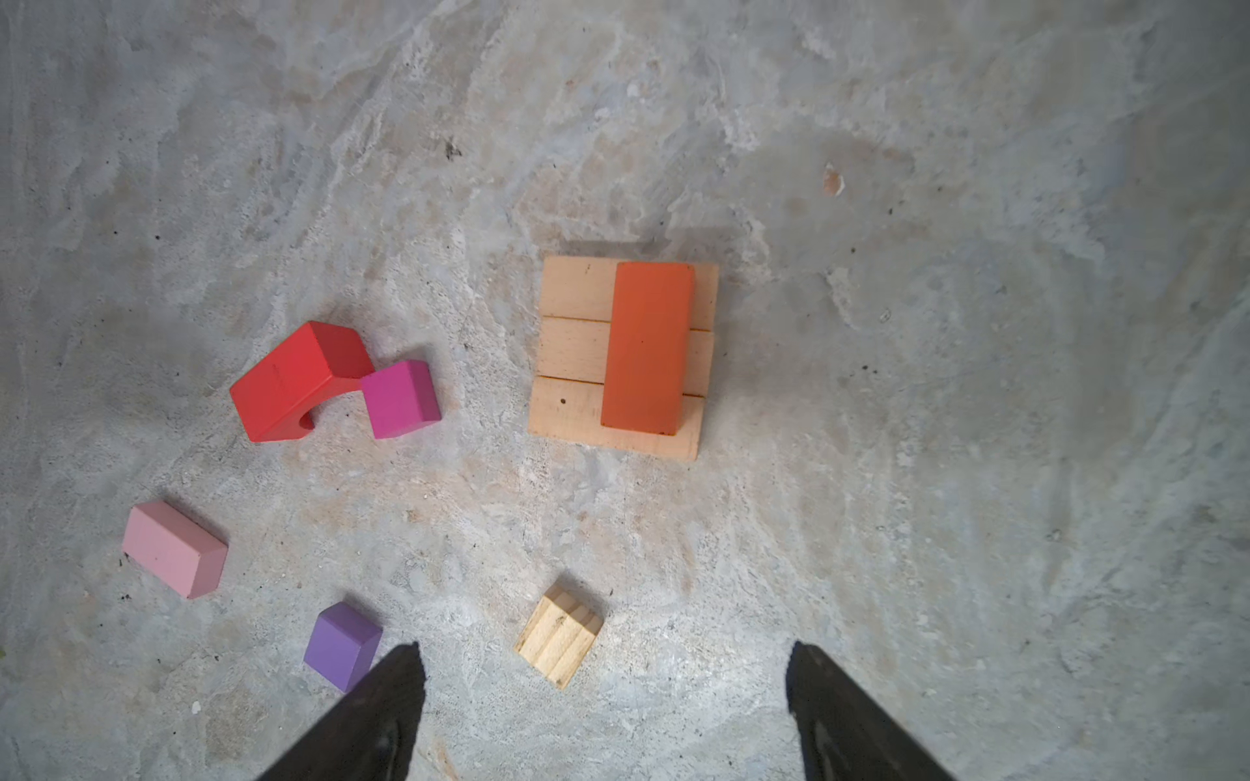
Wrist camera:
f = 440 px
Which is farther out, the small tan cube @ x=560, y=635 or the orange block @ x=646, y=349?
The small tan cube.
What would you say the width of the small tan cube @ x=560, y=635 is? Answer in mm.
29 mm.
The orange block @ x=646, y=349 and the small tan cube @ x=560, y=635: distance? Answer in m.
0.123 m.
